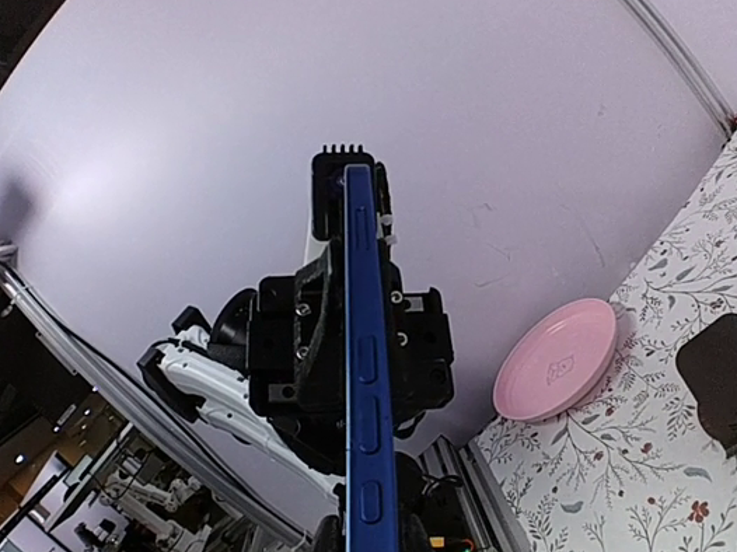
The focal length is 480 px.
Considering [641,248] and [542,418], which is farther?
[641,248]

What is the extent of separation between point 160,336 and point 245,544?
2.082 feet

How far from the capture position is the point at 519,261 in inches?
26.60

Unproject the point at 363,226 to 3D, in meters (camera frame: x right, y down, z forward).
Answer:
(-0.001, -0.013, 0.121)

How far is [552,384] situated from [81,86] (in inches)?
31.39

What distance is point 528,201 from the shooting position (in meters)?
0.665

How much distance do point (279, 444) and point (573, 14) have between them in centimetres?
73.1

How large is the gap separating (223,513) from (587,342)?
1.080 meters

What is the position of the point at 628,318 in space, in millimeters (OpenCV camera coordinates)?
(329, 52, 542)

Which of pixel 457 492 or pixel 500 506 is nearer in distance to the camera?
pixel 500 506

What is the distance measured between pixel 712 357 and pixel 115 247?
73.1cm

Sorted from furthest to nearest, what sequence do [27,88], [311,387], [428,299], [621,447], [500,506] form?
[27,88] > [500,506] > [621,447] > [428,299] > [311,387]

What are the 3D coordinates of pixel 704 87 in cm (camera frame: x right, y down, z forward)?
(56.9, -32.4, 63.0)

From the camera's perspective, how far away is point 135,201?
24.92 inches

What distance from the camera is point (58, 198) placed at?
0.624 meters

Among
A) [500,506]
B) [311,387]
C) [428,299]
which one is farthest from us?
[500,506]

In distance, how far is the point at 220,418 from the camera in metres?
0.485

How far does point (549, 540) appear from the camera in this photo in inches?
14.95

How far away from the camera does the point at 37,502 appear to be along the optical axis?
275.5 centimetres

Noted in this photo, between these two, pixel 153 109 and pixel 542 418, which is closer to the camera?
pixel 542 418

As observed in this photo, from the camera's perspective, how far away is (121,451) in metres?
0.824

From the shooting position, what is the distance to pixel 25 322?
29.86 inches

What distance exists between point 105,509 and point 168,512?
2.928 meters
